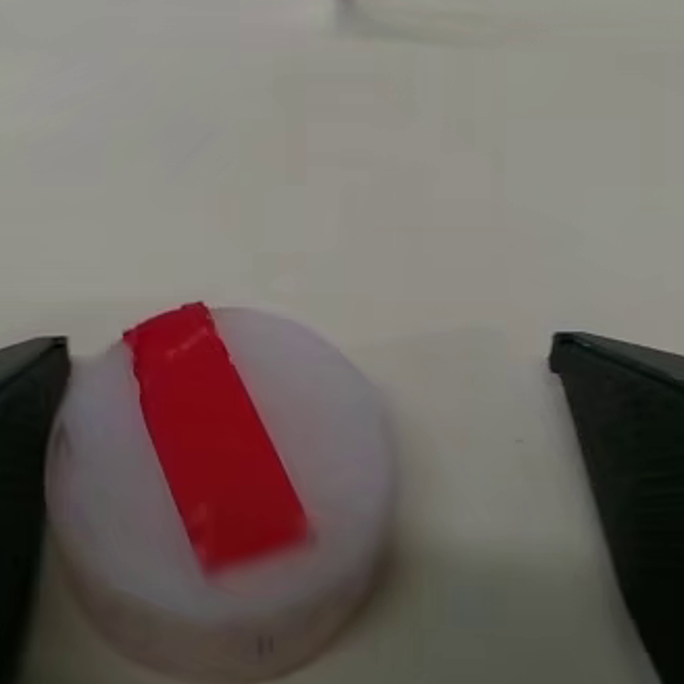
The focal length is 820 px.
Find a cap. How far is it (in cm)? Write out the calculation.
Position in the image: (217, 484)
Endpoints: (200, 678), (237, 309)
Apparent size = sqrt((237 - 200)^2 + (678 - 309)^2) = 371 px
True size: about 4.4 cm
Distance from the camera = focal length * true size / apparent size = 820 * 4.4 / 371 = 9.7 cm
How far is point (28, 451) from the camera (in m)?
0.079
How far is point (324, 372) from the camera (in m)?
0.101
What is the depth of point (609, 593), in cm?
9.8
